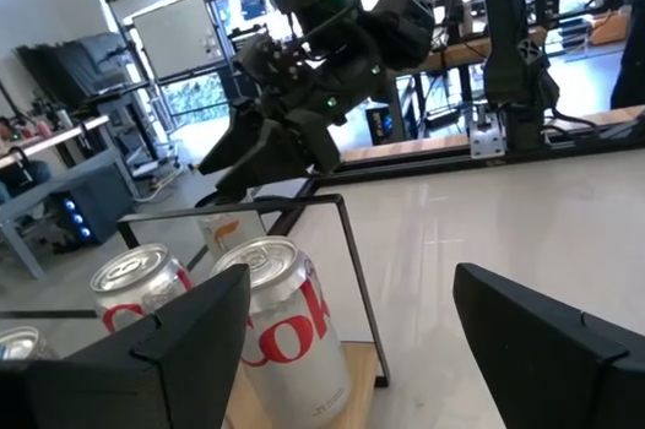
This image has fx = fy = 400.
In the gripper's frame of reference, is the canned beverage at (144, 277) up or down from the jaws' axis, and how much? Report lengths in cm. It's 7.5cm down in the gripper's frame.
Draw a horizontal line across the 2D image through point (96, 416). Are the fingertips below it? No.
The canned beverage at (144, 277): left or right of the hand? left
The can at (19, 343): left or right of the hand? left
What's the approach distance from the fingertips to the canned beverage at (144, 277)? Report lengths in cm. That'd be 13.5cm.
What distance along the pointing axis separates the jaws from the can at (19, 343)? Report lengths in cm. It's 7.4cm.
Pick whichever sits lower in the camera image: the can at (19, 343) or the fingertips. The can at (19, 343) is lower in the camera image.
